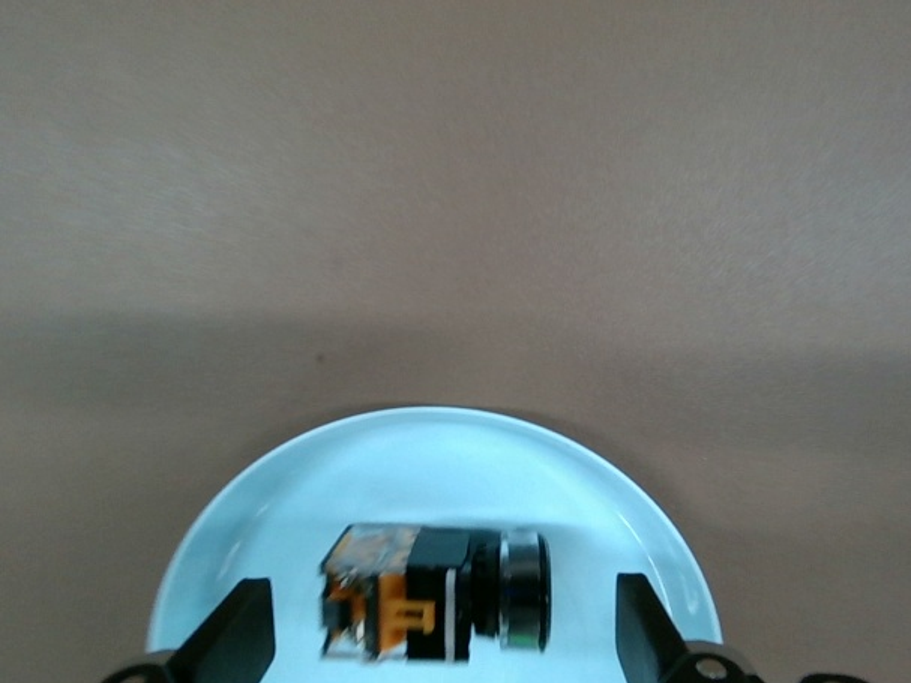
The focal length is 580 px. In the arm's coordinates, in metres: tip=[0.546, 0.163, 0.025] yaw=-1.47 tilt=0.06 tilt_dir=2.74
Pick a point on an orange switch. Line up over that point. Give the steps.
Orange switch: pixel (434, 592)
Spot straight below the gripper: (448, 586)
Offset right in the picture: about -0.004 m
Offset up in the picture: about -0.002 m
Picture right, in the arm's axes = (cos(yaw), sin(yaw)) = (cos(-1.47), sin(-1.47)) = (0.101, -0.995)
Picture up, in the arm's axes = (-sin(yaw), cos(yaw)) = (0.995, 0.101)
Move = offset right * picture right + offset up * picture up = -0.004 * (0.101, -0.995) + (-0.002) * (0.995, 0.101) = (-0.002, 0.004) m
New position = tip + move = (0.546, 0.163) + (-0.002, 0.004) = (0.544, 0.167) m
Distance to move = sqrt((-0.002)^2 + 0.004^2) = 0.004 m
Lined up before the move (within 0.02 m)? 0.004 < 0.02, so yes
